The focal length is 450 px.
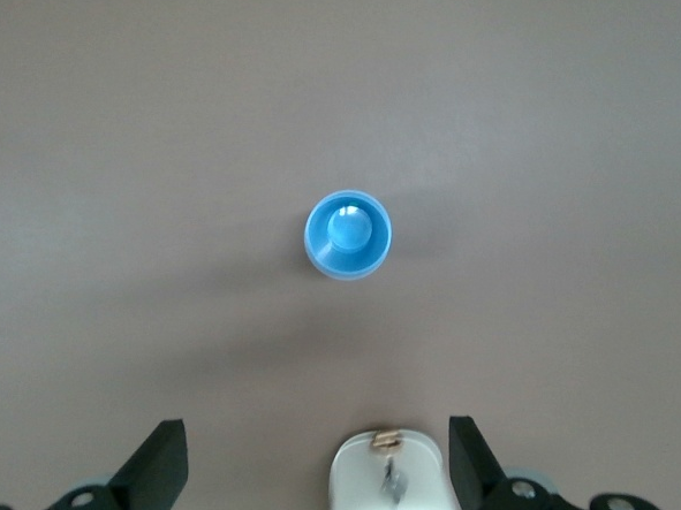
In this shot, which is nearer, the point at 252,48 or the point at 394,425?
the point at 252,48

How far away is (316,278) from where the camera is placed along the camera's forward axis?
0.53m

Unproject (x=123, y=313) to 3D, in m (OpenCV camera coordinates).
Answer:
(-0.267, 0.073, 0.551)

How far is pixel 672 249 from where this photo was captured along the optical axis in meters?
0.51

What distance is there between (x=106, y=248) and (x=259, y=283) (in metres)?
0.19

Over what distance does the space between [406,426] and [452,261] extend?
215 millimetres

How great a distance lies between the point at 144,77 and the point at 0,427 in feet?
1.59

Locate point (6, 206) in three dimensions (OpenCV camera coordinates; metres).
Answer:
(-0.404, -0.059, 0.542)

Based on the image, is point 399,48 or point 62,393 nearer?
point 399,48

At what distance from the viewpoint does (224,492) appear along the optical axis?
57.5 cm

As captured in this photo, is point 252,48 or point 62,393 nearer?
point 252,48

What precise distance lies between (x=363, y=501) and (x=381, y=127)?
405 millimetres

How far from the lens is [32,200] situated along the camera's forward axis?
539 mm

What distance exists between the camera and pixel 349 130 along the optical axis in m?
0.52

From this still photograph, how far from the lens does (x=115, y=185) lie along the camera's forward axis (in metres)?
0.53

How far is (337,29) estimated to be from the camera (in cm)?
50.0

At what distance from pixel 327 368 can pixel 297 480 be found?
0.516 feet

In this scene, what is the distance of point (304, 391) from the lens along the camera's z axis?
1.814ft

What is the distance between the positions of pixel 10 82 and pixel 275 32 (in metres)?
0.32

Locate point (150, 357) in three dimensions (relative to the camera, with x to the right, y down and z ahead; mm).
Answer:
(-237, 128, 556)

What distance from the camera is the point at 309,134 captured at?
0.52m
